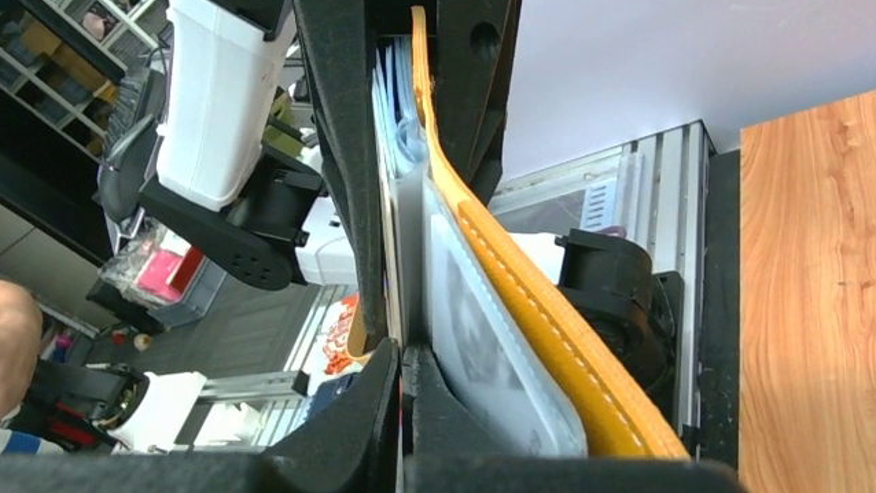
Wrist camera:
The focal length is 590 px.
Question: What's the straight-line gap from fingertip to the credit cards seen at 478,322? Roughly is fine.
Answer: Around 5 cm

